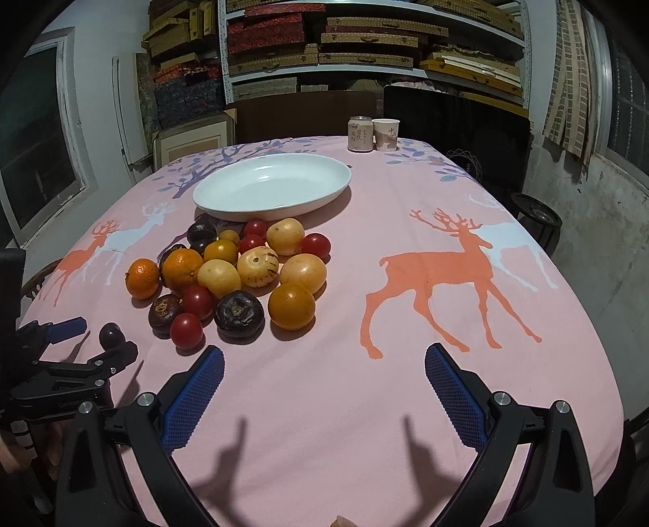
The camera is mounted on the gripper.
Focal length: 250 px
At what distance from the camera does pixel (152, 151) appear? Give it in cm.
The z-distance from the camera to pixel (152, 151) is 128.1 cm.
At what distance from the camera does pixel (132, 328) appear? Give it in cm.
In camera coordinates, pixel (132, 328) has a depth of 19.8 cm.
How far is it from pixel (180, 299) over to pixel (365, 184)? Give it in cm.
The straight-line distance between pixel (180, 299) and pixel (365, 184) is 34.4 cm.
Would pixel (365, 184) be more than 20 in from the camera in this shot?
No
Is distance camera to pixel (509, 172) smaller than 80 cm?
No
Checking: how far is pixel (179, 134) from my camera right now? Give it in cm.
Along the camera's viewing axis, pixel (179, 134) is 121.4 cm out.
